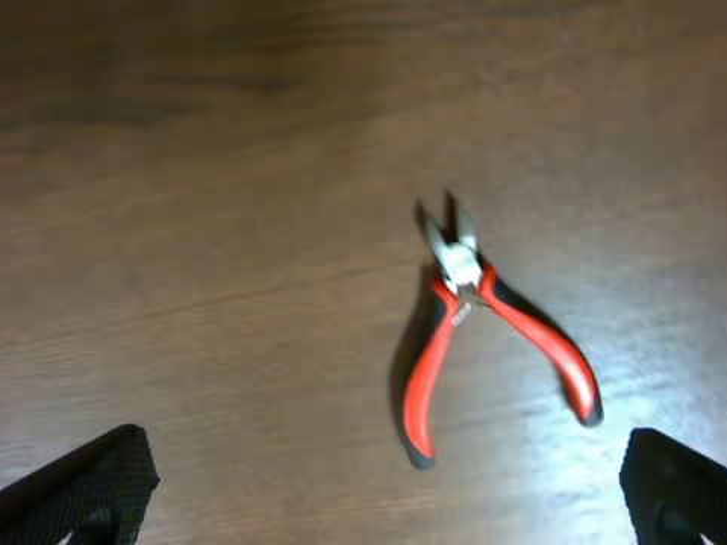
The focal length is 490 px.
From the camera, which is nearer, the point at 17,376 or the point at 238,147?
the point at 238,147

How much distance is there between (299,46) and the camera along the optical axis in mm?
179

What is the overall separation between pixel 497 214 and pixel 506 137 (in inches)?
1.15

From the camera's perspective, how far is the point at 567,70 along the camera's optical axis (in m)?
0.176

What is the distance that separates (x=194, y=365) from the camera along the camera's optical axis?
8.38 inches

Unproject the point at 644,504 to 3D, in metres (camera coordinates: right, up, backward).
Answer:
(0.050, -0.042, -0.086)

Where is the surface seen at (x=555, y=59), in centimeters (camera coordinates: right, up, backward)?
(7.0, 7.7, -17.5)

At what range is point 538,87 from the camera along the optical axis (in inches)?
6.99

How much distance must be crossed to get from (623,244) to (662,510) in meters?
0.132

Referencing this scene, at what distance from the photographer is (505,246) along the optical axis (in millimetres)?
192

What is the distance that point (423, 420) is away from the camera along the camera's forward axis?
0.200 metres

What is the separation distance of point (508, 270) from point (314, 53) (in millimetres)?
111

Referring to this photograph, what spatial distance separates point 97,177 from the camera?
7.68 inches

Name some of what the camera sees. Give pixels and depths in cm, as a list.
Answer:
- pliers [462, 268]: 18.5 cm

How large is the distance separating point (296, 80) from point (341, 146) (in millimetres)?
29

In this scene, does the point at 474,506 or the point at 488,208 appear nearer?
the point at 488,208

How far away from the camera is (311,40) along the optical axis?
0.179 m
